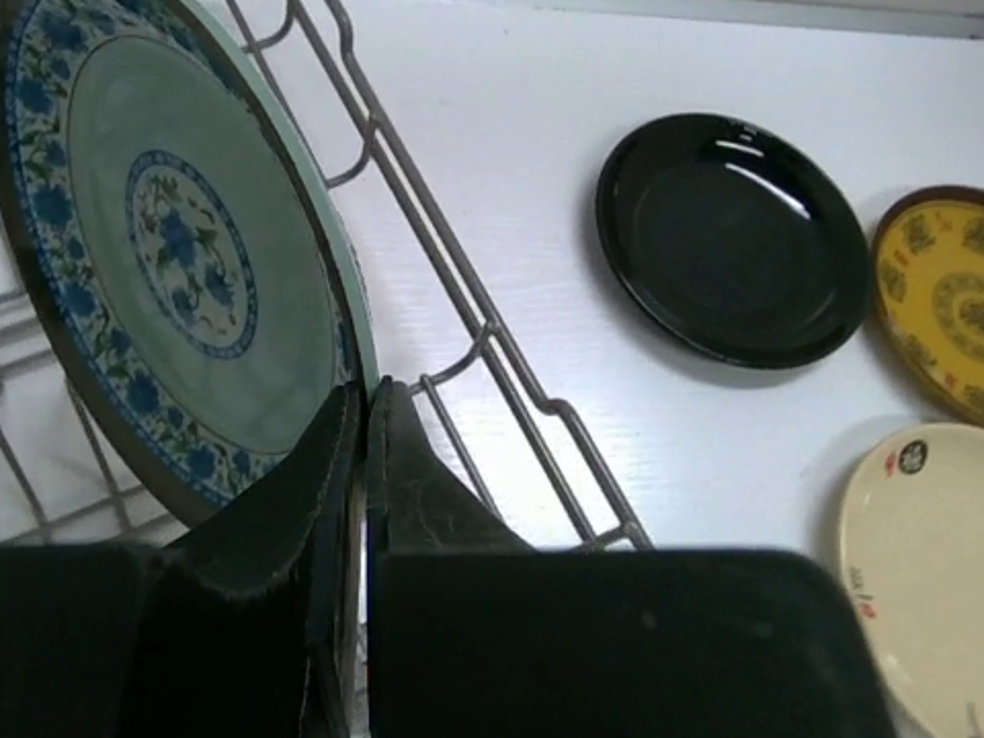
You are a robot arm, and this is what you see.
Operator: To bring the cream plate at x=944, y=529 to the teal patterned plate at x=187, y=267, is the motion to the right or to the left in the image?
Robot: left
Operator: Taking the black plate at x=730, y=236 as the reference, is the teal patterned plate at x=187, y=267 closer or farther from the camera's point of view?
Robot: closer
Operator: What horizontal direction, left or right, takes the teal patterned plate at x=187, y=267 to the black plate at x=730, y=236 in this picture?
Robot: right
